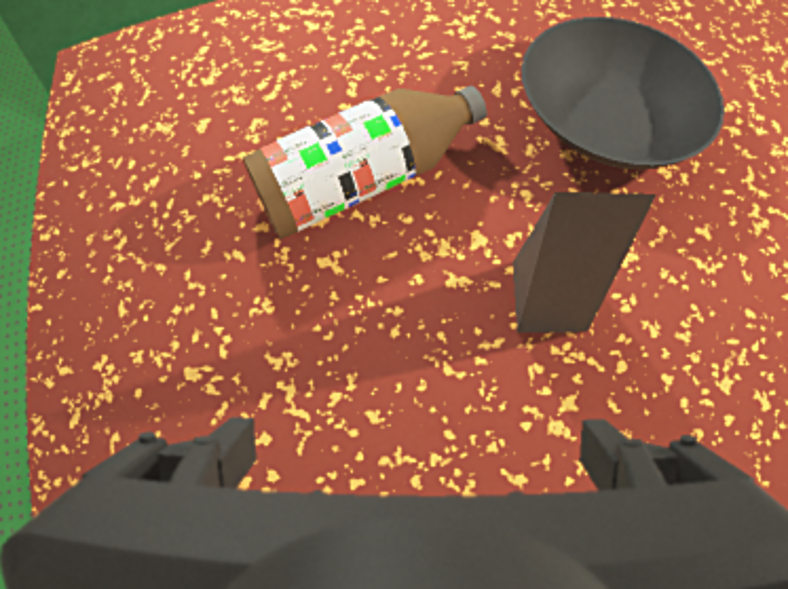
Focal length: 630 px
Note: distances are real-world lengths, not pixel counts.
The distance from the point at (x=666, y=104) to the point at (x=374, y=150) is 11.1 in.
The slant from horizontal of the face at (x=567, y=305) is 90 deg.
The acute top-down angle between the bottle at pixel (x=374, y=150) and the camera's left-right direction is 28 deg.
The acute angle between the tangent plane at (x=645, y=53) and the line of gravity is 37 deg.
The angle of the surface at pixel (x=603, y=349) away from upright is 90 deg.
